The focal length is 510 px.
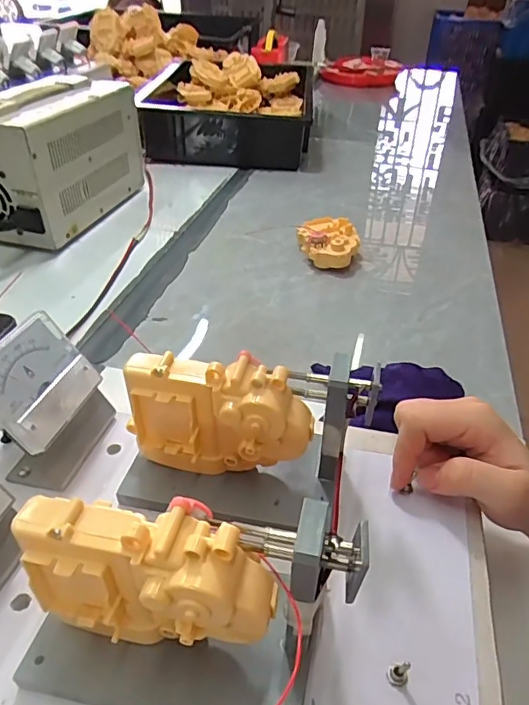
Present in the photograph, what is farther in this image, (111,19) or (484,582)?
(111,19)

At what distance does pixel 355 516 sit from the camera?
11.13 inches

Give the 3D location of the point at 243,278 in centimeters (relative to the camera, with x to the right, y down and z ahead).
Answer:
(-2.5, -8.9, 63.2)

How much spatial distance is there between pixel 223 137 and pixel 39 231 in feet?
1.284

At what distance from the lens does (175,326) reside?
554mm

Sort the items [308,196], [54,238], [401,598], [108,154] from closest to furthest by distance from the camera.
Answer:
[401,598]
[54,238]
[108,154]
[308,196]

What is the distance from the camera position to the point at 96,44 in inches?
50.14

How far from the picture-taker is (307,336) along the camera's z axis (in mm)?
544

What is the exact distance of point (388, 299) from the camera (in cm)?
60.9

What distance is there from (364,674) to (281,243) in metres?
0.558

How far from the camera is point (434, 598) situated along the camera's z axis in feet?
0.812

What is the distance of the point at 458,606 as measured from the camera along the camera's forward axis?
0.244 meters

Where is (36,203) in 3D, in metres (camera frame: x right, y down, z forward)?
(-0.266, -0.174, 0.621)

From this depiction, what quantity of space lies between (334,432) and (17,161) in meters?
0.523

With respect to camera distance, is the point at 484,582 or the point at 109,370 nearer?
the point at 484,582

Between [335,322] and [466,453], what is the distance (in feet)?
0.957

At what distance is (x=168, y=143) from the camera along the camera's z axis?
93.5 cm

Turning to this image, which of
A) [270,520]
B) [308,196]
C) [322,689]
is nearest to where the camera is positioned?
[322,689]

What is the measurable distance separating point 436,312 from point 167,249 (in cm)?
35.1

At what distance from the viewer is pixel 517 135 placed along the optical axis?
7.555 ft

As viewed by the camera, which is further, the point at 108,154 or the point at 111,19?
the point at 111,19

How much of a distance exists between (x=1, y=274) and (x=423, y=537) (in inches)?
22.64

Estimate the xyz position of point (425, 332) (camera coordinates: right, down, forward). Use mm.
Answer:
(176, -22, 552)
